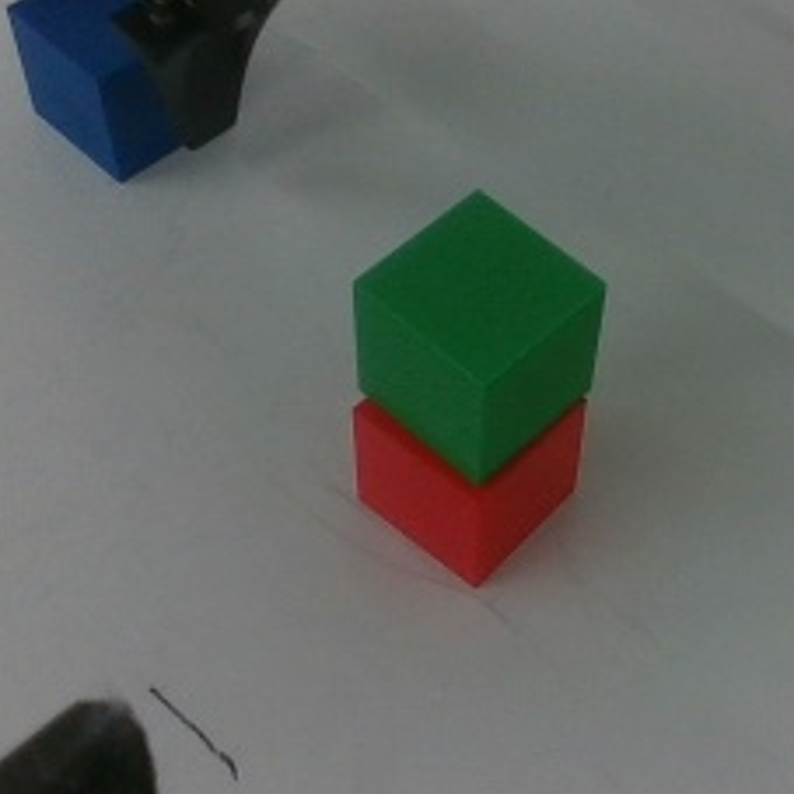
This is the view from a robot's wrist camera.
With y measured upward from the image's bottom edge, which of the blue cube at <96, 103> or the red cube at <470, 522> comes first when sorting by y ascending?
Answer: the red cube
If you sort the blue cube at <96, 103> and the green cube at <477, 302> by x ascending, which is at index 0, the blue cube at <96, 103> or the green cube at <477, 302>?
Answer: the blue cube
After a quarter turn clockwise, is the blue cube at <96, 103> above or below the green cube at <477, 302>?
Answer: above
